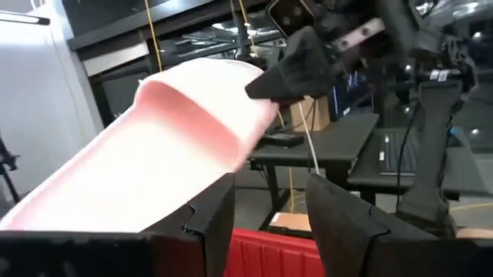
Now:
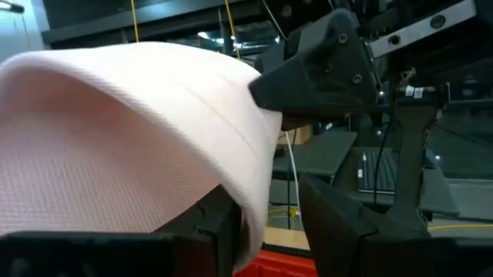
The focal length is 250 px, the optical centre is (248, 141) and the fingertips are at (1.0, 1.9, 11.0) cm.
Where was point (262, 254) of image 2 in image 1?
[283, 239]
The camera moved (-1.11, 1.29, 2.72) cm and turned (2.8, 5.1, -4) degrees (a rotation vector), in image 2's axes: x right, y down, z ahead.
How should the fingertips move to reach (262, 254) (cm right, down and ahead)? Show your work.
In image 1: (283, 239)
Lens distortion: small
Corrected for the turn = (283, 239) rotated by (-2.8, -5.1, 4) degrees = (254, 254)
Parallax in x = 254 - 262 = -8 px, too small to triangulate
Depth by eye ≈ 34.1 cm
Right of the camera = (x - centre x) × depth / focal length = (262 - 248) × 34.1 / 250 = 1.9 cm
Down from the camera = (y - centre y) × depth / focal length = (254 - 141) × 34.1 / 250 = 15.4 cm
Offset = (right, down, depth) - fingertips = (1.9, 15.4, 34.1) - (1.0, 1.9, 11.0) = (0.9, 13.5, 23.1) cm
Between the fingers? no
